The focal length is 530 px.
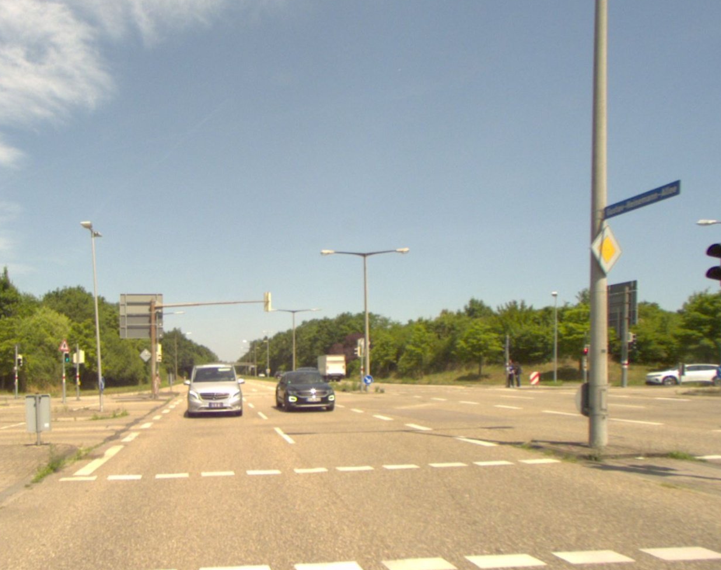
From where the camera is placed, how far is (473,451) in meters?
10.7

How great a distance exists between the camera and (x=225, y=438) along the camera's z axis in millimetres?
12182

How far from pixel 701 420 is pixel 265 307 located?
21600 millimetres

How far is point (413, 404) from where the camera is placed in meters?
23.3

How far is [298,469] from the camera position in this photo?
850cm

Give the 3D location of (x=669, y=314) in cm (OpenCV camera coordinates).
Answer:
(2941, 375, 6473)

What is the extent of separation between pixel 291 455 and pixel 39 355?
144ft

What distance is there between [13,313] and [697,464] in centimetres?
5407

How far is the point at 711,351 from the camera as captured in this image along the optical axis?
5575 centimetres

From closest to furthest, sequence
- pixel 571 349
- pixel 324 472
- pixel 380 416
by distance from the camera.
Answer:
pixel 324 472, pixel 380 416, pixel 571 349

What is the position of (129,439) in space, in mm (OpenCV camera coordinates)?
(-5634, 3716, 11831)

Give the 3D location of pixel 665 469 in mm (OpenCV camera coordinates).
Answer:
(4382, 2868, 9247)

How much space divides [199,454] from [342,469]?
3110mm

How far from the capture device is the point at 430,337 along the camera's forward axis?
7371 centimetres

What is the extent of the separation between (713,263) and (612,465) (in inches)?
129

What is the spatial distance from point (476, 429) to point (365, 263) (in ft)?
71.2

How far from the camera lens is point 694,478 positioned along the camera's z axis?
869cm

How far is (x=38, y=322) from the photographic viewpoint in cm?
4654

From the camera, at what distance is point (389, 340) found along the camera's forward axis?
256ft

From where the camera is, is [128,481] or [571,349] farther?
[571,349]

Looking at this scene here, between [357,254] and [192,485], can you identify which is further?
[357,254]

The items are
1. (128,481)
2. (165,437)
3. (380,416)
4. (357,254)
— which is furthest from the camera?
(357,254)

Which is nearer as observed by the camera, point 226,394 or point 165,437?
point 165,437
